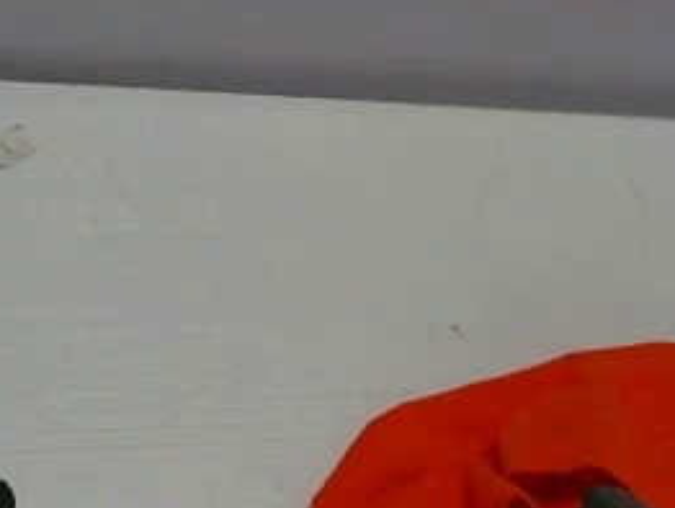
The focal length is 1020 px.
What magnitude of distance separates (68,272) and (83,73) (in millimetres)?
143

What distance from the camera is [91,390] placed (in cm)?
48.8

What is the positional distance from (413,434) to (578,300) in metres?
0.15

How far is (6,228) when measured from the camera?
0.54 meters

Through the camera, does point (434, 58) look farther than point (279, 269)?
Yes

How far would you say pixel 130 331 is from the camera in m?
0.51

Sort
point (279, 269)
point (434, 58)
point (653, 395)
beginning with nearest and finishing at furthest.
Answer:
point (653, 395) < point (279, 269) < point (434, 58)

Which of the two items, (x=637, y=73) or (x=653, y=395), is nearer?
(x=653, y=395)

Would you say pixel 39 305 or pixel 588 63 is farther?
pixel 588 63

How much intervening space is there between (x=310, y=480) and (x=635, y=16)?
1.177 feet

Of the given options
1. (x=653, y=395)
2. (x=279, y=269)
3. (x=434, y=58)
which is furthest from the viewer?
(x=434, y=58)

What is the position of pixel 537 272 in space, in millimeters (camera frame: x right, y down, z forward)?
(116, 11, 593)

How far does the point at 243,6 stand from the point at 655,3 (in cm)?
25.1

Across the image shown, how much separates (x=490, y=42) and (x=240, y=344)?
0.26m

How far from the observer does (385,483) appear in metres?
0.47

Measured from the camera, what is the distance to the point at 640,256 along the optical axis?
0.62m

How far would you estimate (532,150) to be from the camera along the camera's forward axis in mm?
653

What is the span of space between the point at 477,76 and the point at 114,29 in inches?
8.95

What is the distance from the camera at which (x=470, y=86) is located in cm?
66.9

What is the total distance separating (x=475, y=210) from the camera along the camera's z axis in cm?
61.3

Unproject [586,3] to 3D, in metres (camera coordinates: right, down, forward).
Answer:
(0.148, -0.148, 0.630)

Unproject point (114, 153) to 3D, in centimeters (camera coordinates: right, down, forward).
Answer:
(-12.6, -5.6, 58.2)

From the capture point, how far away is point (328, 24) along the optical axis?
612 mm
